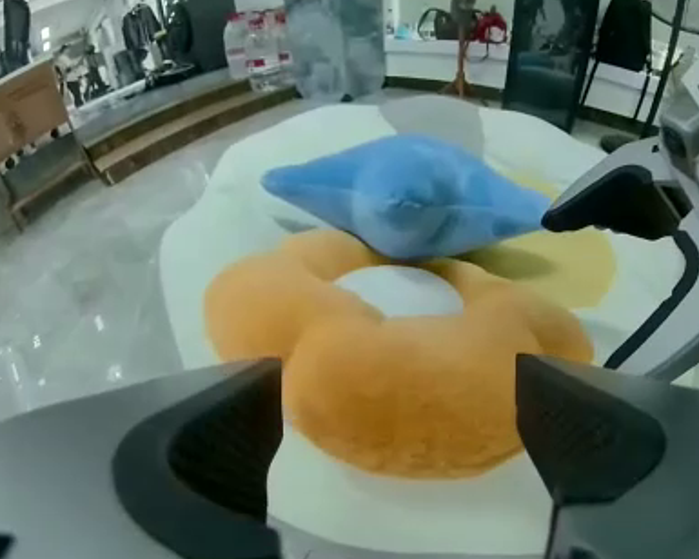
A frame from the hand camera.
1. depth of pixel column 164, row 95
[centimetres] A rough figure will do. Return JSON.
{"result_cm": 163}
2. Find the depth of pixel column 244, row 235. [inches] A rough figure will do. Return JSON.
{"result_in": 14}
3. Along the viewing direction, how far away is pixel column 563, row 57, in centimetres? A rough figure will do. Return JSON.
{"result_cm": 73}
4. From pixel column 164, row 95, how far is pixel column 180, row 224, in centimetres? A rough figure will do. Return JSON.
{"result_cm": 214}
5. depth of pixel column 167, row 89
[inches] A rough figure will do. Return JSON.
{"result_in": 67}
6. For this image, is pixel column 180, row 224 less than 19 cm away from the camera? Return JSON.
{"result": false}
